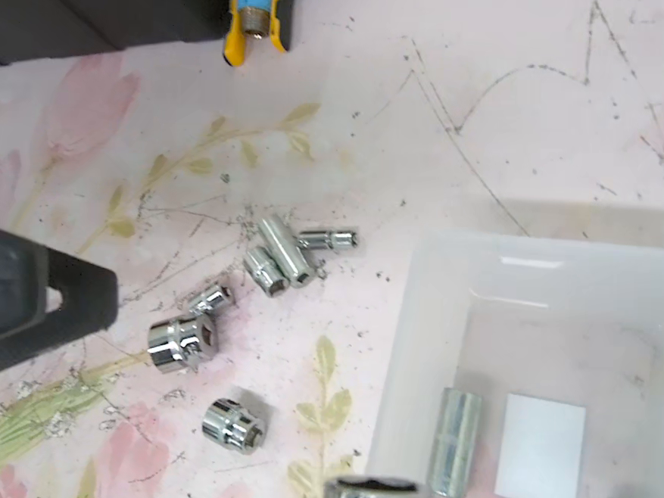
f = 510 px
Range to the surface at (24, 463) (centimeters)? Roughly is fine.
38 centimeters

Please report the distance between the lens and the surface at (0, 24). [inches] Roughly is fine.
19 inches

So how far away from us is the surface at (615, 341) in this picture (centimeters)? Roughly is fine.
23 centimeters

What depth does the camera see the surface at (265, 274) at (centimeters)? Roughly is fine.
32 centimeters

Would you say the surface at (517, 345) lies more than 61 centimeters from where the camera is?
no

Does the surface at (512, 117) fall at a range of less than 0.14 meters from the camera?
no

